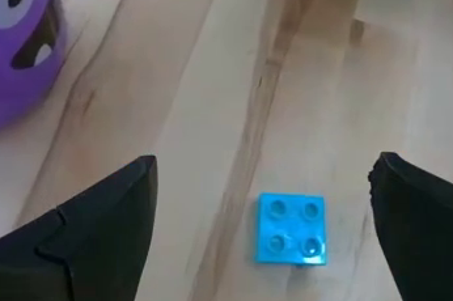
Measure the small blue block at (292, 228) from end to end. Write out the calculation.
Physical span ≈ 3.1 cm
Endpoints: (291, 263), (293, 195)
Apparent span = sqrt((293 - 291)^2 + (263 - 195)^2) = 68 px
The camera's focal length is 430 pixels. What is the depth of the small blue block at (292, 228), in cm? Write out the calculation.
Distance from the camera = focal length * physical span / apparent span = 430 * 3.1 / 68 = 19.6 cm
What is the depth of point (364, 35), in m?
0.269
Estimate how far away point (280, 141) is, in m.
0.238
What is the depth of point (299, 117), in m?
0.244
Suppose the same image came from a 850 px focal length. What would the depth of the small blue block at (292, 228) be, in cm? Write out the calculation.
Distance from the camera = focal length * physical span / apparent span = 850 * 3.1 / 68 = 38.8 cm
